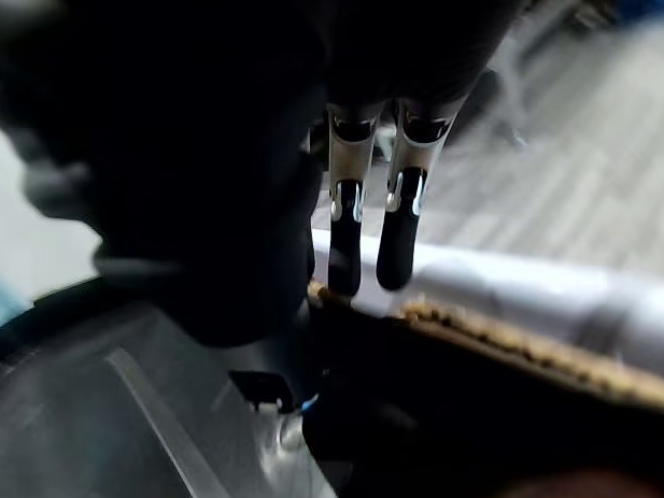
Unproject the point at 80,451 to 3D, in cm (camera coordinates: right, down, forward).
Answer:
(-11.2, 9.0, 13.7)

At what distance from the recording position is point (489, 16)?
6.4 cm

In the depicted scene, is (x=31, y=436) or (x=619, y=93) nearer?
(x=31, y=436)

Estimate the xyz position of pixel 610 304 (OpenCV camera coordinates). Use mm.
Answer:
(82, 17, 97)

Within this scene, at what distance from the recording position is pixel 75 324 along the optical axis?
178 millimetres

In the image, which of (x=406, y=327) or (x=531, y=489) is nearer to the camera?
(x=531, y=489)

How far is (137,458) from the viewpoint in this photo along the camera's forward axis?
0.136 meters

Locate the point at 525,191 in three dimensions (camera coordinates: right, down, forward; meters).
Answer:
(0.503, -0.148, 0.869)

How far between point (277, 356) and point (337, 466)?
3.8cm

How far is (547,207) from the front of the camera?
2.603 feet

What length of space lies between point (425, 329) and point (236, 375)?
6.0cm

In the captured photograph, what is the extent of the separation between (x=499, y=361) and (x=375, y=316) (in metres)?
0.041

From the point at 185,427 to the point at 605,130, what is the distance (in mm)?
1199

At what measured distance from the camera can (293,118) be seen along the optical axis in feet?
0.191

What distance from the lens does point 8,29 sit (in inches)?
1.56

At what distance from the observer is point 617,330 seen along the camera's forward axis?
12.0cm

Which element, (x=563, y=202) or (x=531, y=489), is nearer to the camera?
(x=531, y=489)

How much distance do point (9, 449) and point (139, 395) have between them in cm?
5.9

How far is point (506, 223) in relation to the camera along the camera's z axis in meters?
0.810

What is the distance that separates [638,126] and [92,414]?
1.230 metres

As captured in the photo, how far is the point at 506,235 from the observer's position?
779 mm

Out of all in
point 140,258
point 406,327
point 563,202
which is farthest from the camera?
point 563,202

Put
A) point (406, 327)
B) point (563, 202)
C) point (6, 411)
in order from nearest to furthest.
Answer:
1. point (406, 327)
2. point (6, 411)
3. point (563, 202)
